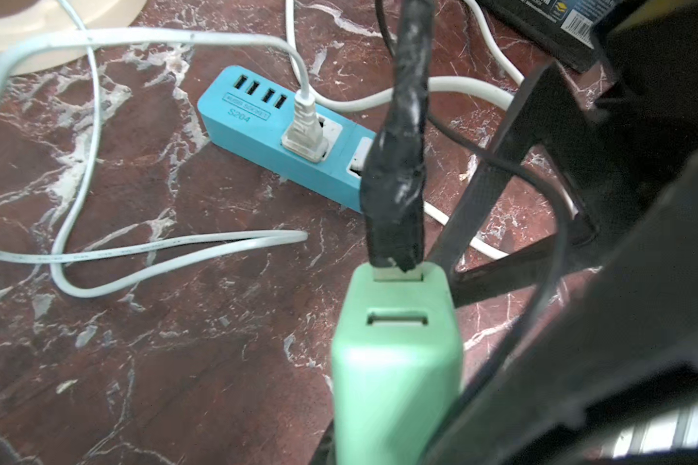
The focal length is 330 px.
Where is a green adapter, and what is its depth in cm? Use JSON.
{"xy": [398, 355], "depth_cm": 5.7}
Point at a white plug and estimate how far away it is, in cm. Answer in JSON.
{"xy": [304, 141], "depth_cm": 21.9}
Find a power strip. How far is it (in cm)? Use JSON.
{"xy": [246, 106], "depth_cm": 23.3}
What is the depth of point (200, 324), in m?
0.208
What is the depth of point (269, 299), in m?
0.222
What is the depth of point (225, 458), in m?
0.188
